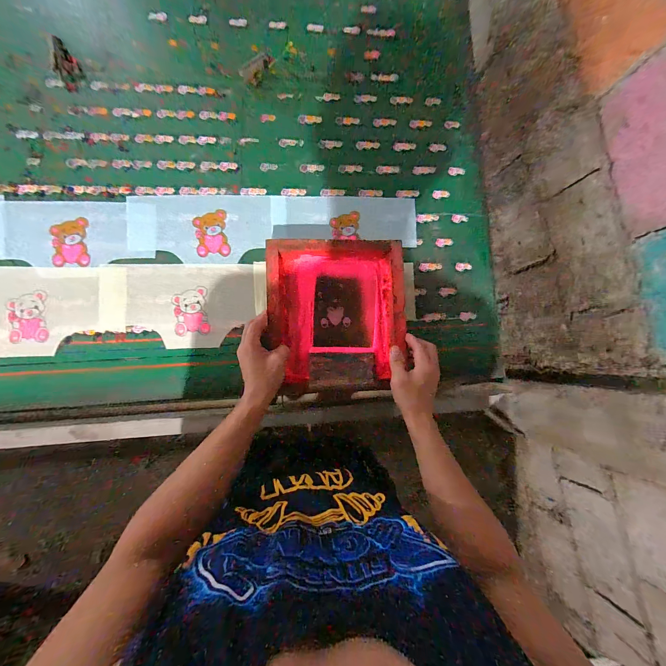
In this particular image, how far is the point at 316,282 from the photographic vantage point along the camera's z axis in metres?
0.524

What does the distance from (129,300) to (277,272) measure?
275mm

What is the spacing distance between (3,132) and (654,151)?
1.372 metres

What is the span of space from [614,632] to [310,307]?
1.539m

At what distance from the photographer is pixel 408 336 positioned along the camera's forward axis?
49.7cm

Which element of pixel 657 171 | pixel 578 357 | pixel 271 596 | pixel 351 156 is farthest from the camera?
pixel 578 357

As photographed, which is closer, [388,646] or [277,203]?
[388,646]

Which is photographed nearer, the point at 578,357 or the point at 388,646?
the point at 388,646

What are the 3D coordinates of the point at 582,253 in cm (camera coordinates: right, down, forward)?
(77.1, -24.6, 88.1)

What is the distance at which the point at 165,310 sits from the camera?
1.677 ft

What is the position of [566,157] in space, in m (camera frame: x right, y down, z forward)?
(0.725, -0.543, 0.885)

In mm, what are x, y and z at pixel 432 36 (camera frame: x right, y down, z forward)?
(216, -641, 617)

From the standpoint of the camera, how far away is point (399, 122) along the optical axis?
1.952 ft

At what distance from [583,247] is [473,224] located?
1.870ft

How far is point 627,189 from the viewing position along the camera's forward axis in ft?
2.462

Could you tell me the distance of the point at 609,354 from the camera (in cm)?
85.9

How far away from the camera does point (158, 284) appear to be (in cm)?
51.4

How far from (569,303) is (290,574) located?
3.710 feet

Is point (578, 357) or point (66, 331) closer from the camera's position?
point (66, 331)

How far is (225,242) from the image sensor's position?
53.4cm

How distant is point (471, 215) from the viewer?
583 mm

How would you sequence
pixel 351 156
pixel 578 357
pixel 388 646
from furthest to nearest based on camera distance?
pixel 578 357 > pixel 351 156 > pixel 388 646

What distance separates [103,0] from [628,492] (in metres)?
1.791
